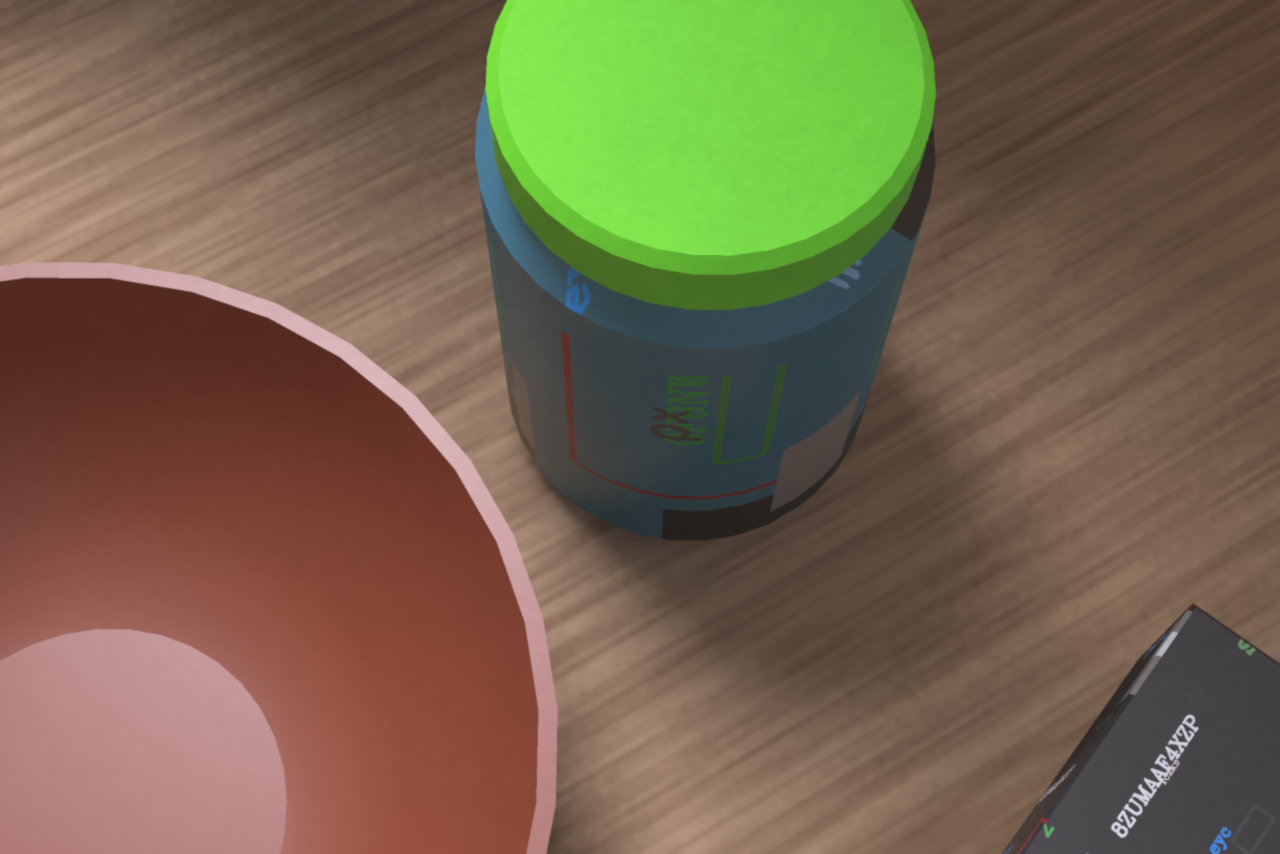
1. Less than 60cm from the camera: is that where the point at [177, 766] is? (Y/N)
Y.
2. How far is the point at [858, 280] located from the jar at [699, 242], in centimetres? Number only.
3.1
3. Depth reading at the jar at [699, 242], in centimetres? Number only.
25.3
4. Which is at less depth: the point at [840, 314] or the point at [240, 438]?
point at [840, 314]
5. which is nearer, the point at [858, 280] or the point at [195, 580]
point at [858, 280]
